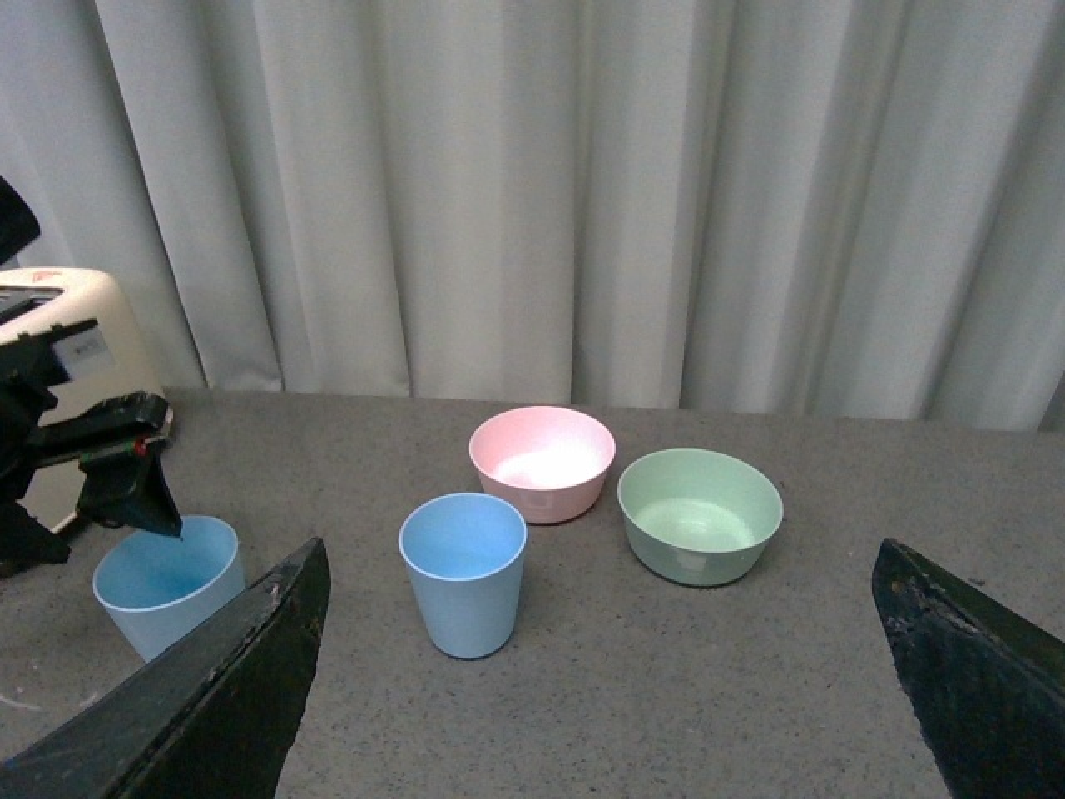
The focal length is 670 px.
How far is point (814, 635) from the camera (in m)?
0.44
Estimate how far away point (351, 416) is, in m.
0.68
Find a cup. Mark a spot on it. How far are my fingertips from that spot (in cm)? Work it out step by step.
Where the fingertips would meet: pixel (585, 556), depth ≈ 10.0 cm
Cup: pixel (463, 540), depth ≈ 44.7 cm
Ahead = object depth - fingertip depth = 44.7 - 10.0 = 34.7 cm
Right of the fingertips ≈ -5.5 cm
Down from the fingertips ≈ 6.7 cm
Total distance = sqrt(ahead^2 + right^2 + down^2) = sqrt(34.7^2 + (-5.5)^2 + 6.7^2) = 35.8 cm
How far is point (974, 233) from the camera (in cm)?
58.0
